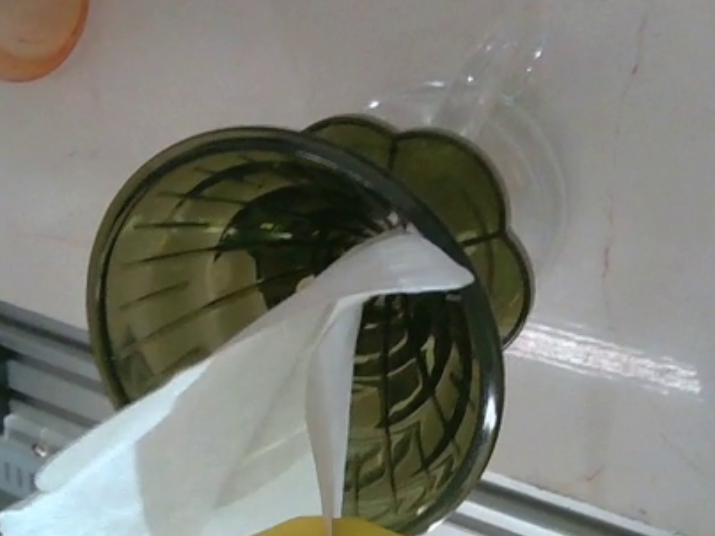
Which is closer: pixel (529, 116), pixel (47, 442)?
pixel (529, 116)
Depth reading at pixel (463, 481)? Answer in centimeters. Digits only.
15.0
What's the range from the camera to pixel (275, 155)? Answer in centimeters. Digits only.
14.9
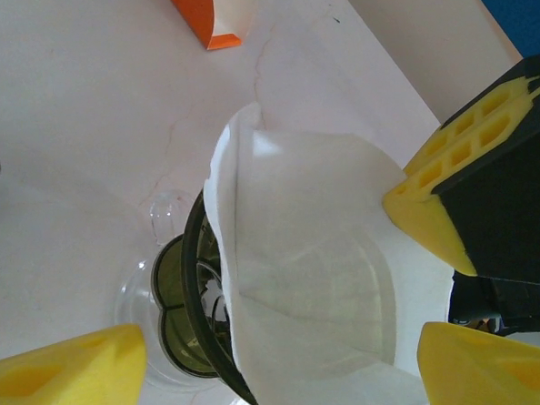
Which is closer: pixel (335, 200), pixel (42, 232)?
pixel (335, 200)
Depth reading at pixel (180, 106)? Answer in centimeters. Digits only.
34.3
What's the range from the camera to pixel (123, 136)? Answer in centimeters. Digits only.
30.3
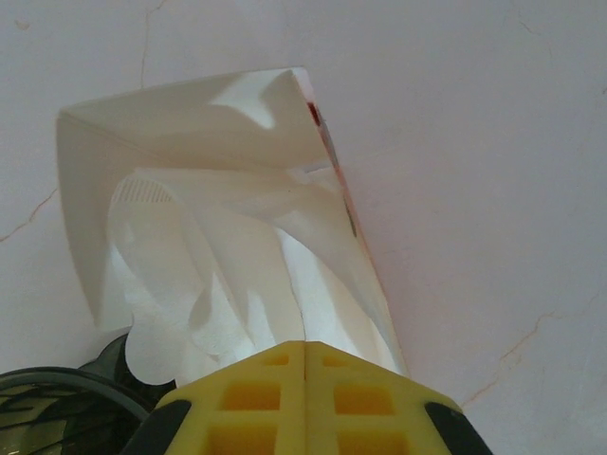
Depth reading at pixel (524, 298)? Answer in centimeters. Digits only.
19.2
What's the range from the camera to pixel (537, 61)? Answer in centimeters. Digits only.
19.8
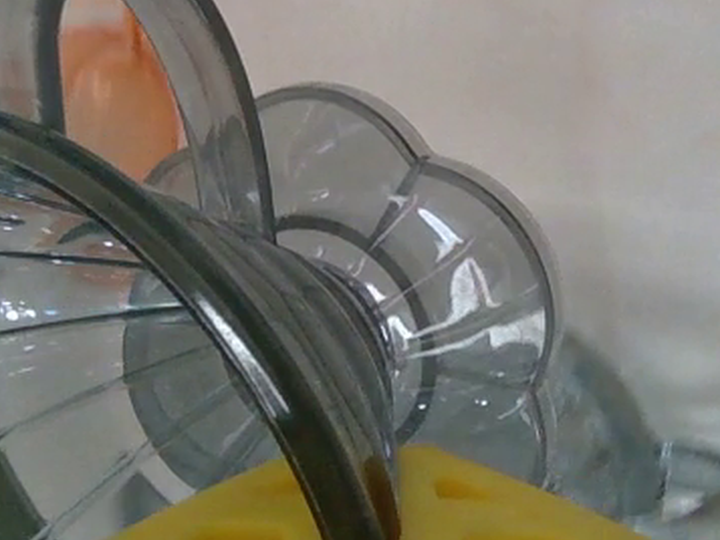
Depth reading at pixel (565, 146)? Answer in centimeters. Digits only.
26.3
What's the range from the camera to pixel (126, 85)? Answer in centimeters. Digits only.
36.3
